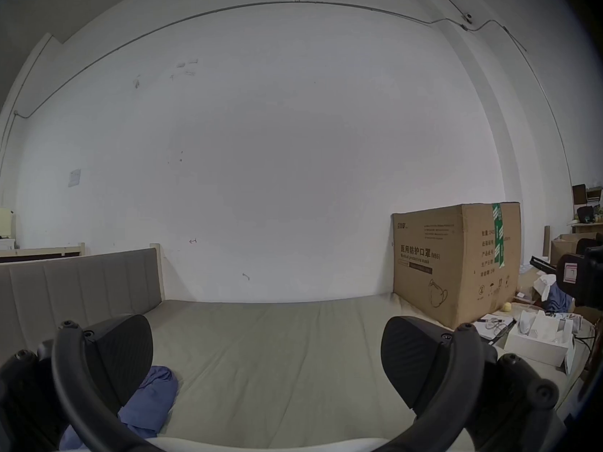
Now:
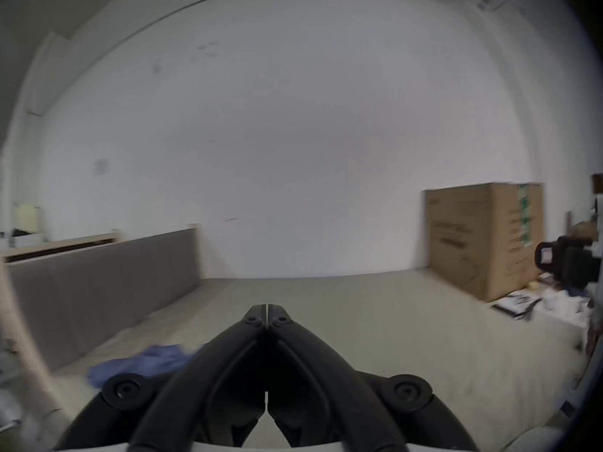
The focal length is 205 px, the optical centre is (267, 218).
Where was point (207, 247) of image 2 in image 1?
[169, 268]
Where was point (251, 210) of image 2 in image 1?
[212, 233]
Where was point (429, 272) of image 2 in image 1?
[394, 298]
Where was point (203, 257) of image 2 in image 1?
[165, 277]
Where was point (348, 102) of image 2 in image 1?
[316, 127]
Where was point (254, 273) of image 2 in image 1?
[215, 297]
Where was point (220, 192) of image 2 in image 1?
[183, 212]
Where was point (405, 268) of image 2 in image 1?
[370, 294]
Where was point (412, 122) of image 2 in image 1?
[381, 146]
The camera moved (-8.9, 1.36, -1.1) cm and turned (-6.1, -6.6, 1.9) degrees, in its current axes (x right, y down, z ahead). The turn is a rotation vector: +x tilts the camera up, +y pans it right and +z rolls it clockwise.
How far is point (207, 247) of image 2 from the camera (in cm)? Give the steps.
Same point in image 1: (169, 268)
Lens distortion: too large to triangulate
Depth by eye ≈ 134.9 cm
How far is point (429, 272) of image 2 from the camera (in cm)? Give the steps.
Same point in image 1: (394, 298)
Lens distortion: too large to triangulate
Depth by eye ≈ 93.2 cm
